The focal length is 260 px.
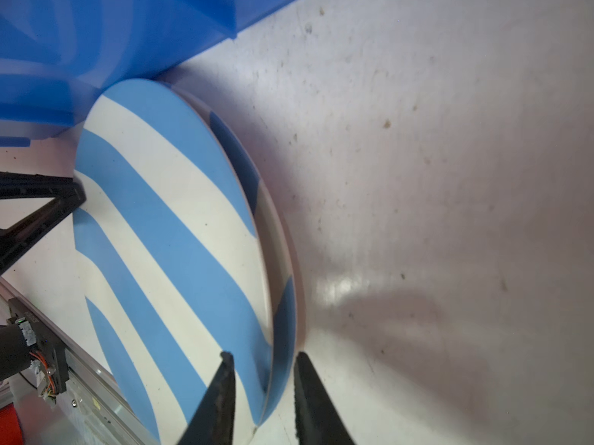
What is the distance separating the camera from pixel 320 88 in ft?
0.304

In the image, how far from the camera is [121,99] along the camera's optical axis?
119 millimetres

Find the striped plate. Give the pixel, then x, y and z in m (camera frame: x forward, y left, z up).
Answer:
[168,239], at (0.126, 0.068, -0.008)

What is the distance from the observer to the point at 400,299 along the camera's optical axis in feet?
0.317

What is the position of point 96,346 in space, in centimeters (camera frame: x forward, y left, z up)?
(23.9, 20.7, -11.9)

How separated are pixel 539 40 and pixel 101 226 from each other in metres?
0.222

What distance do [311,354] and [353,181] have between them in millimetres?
75

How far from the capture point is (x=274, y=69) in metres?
0.099

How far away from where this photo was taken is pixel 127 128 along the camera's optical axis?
0.123 metres

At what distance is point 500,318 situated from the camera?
0.277ft

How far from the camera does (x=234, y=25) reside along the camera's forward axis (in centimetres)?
9.4

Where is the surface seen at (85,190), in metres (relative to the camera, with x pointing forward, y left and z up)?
(0.167, 0.153, 0.022)

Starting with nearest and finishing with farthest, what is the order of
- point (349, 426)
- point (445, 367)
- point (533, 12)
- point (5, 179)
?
point (533, 12) < point (445, 367) < point (349, 426) < point (5, 179)

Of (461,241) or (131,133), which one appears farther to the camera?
(131,133)

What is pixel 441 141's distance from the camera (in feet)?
0.269

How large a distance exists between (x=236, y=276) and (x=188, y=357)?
66mm

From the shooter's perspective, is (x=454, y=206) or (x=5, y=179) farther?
(x=5, y=179)

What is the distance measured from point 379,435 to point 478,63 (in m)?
0.128
